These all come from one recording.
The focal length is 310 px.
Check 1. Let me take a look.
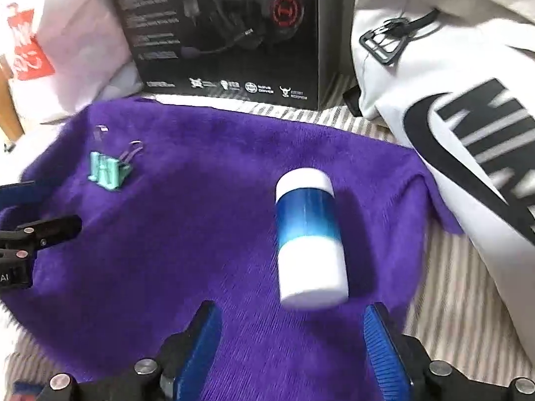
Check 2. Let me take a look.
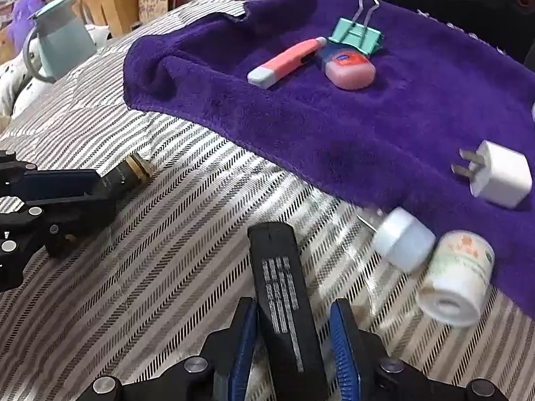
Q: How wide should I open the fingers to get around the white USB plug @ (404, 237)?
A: 2.2 centimeters
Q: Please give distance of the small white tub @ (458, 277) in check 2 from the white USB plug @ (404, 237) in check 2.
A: 2.8 centimeters
